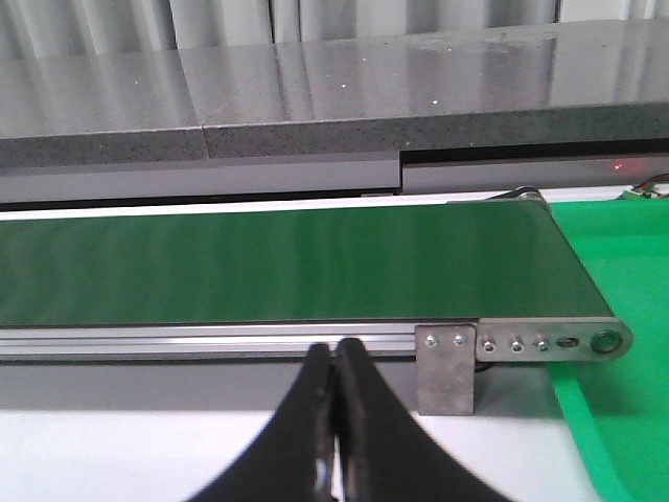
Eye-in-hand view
Order the pale table near (127,455) and the spot at pixel (298,480) by distance to the camera: which is closest? -> The spot at pixel (298,480)
what depth is the metal bracket near (450,366) at
(in millimetres) Roughly is fine. Say it as you would aloud. -> Three hundred five millimetres
What depth does the camera see the aluminium rail near (210,337) at in millimetres? Roughly is fine. Say it as you would aloud. -> Three hundred sixteen millimetres
Find the distance between the spot at pixel (388,334) and the camera. (in millimetres) Roughly is fine. Say it as you would aloud. -> Three hundred two millimetres
I want to know how far the spot at pixel (364,112) is from the camera. (in millimetres) Roughly is fine. Say it as you would aloud. -> Five hundred ninety millimetres
Find the depth of the spot at pixel (179,281). (in millimetres) Roughly is fine. Say it as you would aloud. -> Three hundred fifty-four millimetres
What's nearer the camera in this picture, the spot at pixel (650,464) or the spot at pixel (543,400)? -> The spot at pixel (650,464)
Estimate how far from the lens the spot at pixel (236,410) is. (in millimetres) Roughly is fine. Say it as you would aloud. -> Three hundred forty-five millimetres
